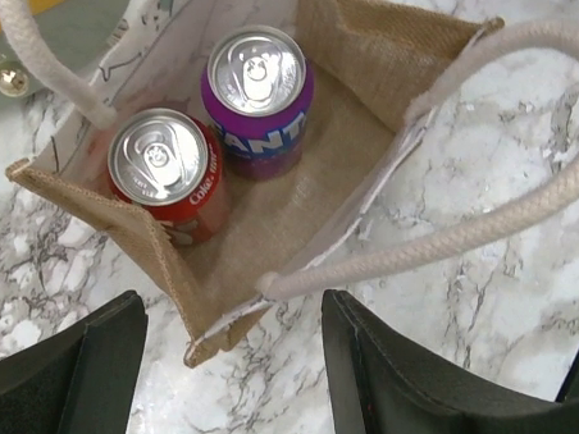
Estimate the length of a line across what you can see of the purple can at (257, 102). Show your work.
Actual size ≈ 5.9 cm
Opposite edges: (214, 120), (313, 80)
Apparent size = √((313 - 214)² + (120 - 80)²) = 107 px
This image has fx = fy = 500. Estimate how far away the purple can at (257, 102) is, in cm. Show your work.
Distance = focal length · actual size / apparent size = 500 · 5.9 / 107 = 27.6 cm
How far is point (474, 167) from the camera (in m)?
0.383
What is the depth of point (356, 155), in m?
0.384
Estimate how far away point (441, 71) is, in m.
0.270
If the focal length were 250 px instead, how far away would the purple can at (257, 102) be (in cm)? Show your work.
Distance = focal length · actual size / apparent size = 250 · 5.9 / 107 = 13.8 cm
